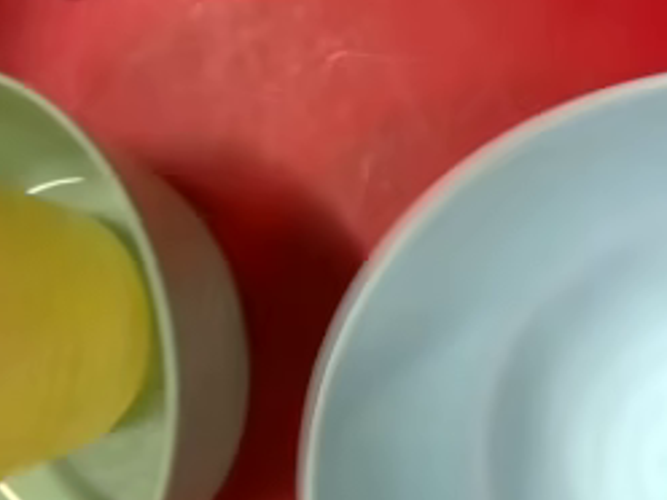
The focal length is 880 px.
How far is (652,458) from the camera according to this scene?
0.153m

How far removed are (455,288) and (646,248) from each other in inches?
1.37

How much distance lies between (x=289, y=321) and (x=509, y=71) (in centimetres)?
6.9

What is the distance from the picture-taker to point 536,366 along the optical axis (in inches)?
6.30

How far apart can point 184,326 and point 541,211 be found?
6.5 centimetres

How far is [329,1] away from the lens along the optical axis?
187 mm

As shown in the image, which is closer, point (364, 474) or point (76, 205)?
point (364, 474)

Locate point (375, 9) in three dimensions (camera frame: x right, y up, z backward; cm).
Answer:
(0.9, 4.9, -18.2)

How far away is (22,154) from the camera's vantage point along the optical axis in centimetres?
20.2

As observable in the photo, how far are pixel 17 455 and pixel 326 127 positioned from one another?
0.090 metres

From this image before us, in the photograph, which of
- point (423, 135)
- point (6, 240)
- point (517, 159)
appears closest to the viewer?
point (517, 159)

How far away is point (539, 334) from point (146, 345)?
0.087m

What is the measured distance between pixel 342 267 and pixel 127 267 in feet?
0.158

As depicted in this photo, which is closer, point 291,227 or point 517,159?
point 517,159

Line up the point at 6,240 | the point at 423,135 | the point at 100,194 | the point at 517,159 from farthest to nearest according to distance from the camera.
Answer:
the point at 100,194 > the point at 423,135 > the point at 6,240 > the point at 517,159

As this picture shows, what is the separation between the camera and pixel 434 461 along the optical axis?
156 millimetres

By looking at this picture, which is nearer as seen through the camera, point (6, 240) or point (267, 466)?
point (6, 240)

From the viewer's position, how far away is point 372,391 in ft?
0.480

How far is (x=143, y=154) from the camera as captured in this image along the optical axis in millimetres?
207

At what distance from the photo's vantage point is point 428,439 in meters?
0.156

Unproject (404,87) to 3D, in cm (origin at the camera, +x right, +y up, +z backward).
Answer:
(1.5, 3.3, -17.9)

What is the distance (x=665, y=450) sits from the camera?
0.499 ft

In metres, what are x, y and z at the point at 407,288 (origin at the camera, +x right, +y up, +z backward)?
(0.012, -0.007, -0.143)
